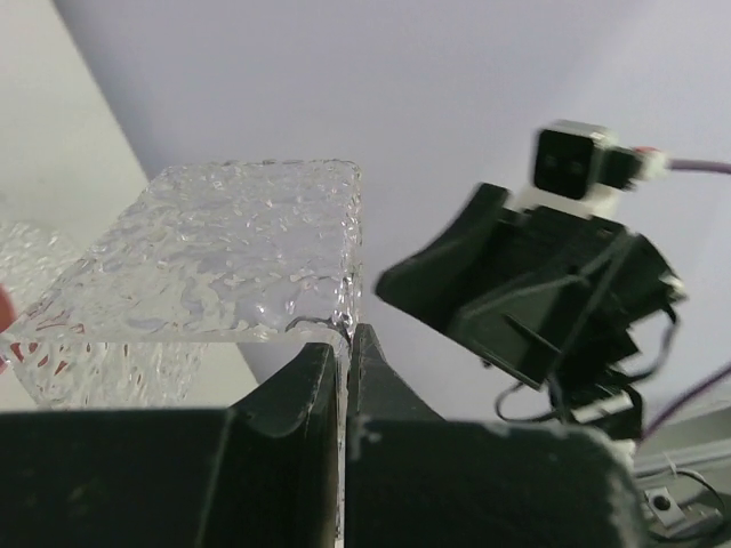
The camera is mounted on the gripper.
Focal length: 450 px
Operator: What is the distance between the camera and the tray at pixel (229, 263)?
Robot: Around 119 mm.
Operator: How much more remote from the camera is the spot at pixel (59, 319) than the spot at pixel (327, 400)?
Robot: 23 mm.
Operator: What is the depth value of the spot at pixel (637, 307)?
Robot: 307 mm from the camera.
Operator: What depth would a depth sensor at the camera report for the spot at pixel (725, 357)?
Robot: About 704 mm from the camera.
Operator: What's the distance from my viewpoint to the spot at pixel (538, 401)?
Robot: Close to 775 mm.
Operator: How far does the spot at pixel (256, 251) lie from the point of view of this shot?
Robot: It's roughly 123 mm from the lens.
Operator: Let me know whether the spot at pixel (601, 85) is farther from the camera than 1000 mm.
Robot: no
